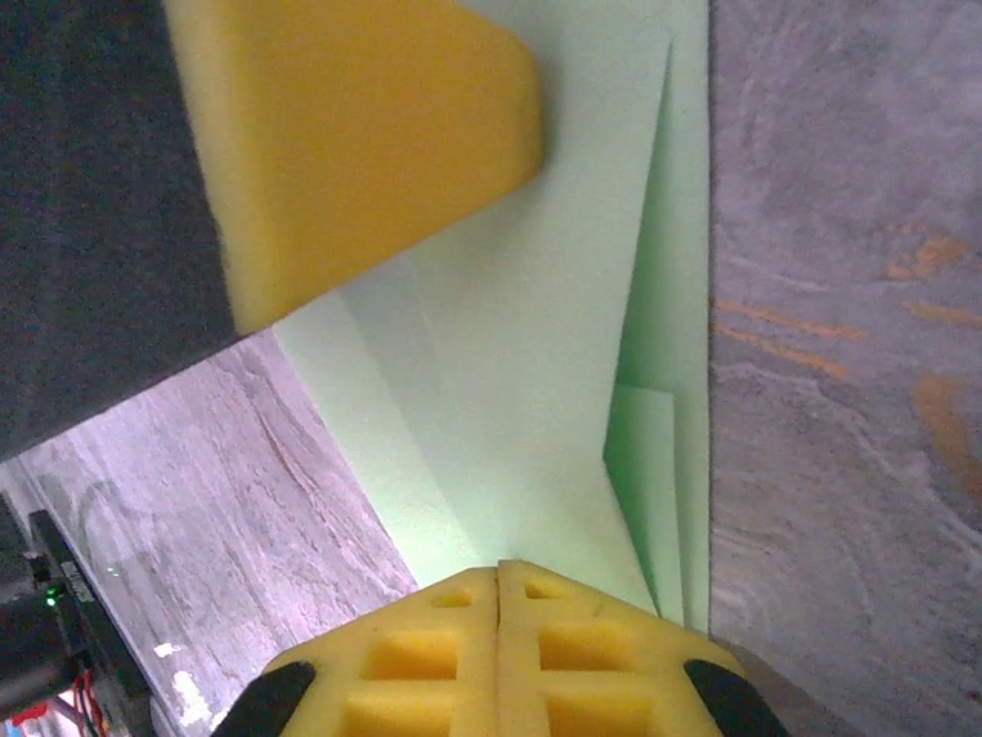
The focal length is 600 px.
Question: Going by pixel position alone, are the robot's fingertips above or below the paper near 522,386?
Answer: below

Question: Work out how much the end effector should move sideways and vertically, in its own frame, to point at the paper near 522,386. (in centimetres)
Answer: right by 0.3 / up by 3.3

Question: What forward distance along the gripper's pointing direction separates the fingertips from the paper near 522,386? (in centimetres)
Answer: 0.7

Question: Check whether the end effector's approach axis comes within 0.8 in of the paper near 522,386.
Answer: no

